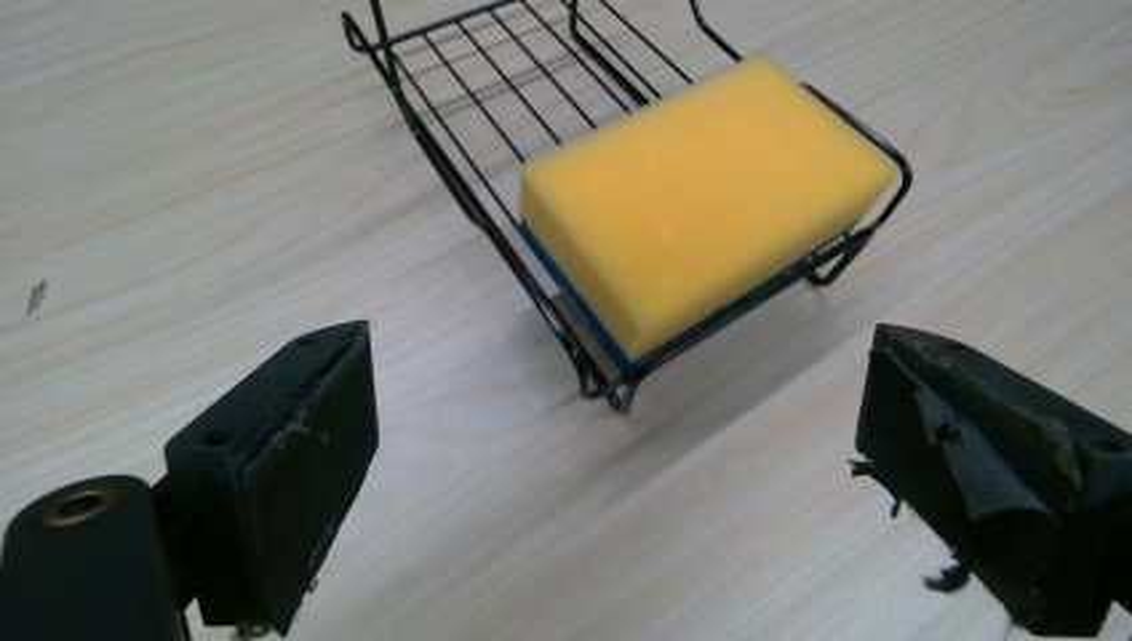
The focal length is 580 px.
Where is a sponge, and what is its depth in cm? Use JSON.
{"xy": [676, 204], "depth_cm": 18.2}
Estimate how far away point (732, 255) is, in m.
0.176
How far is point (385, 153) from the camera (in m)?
0.278
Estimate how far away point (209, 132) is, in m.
0.281
